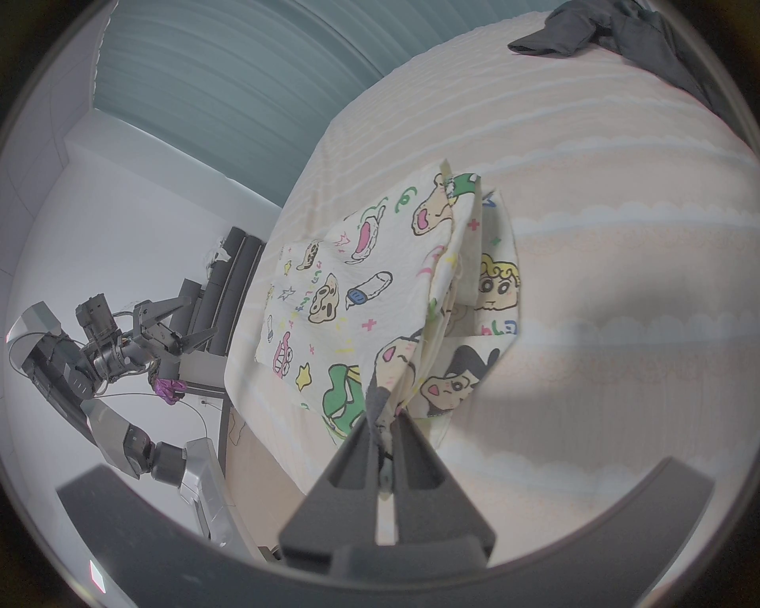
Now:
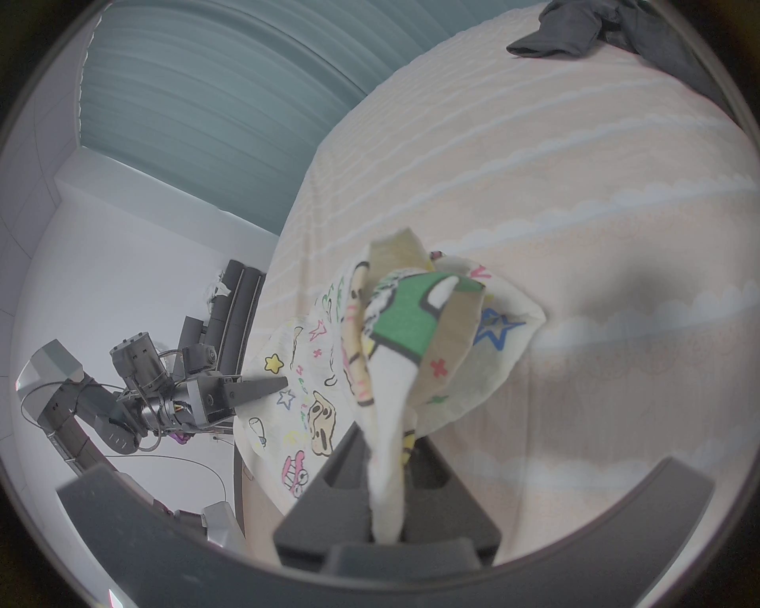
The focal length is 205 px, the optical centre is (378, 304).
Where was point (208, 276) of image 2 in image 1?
[208, 241]
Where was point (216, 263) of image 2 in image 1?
[218, 229]
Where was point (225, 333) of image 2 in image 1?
[222, 297]
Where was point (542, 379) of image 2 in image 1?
[489, 253]
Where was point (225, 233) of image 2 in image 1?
[230, 200]
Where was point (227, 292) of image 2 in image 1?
[227, 258]
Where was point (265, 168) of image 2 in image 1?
[276, 138]
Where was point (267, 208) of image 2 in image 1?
[274, 179]
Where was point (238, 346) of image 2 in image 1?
[234, 311]
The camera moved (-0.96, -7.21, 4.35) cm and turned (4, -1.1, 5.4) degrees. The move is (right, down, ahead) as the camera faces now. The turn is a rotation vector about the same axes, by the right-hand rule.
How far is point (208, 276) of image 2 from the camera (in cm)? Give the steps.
Same point in image 1: (208, 241)
Lens distortion: too large to triangulate
Depth by eye ≈ 161.4 cm
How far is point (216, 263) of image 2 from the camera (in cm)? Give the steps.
Same point in image 1: (218, 229)
Lens distortion: too large to triangulate
Depth by eye ≈ 165.2 cm
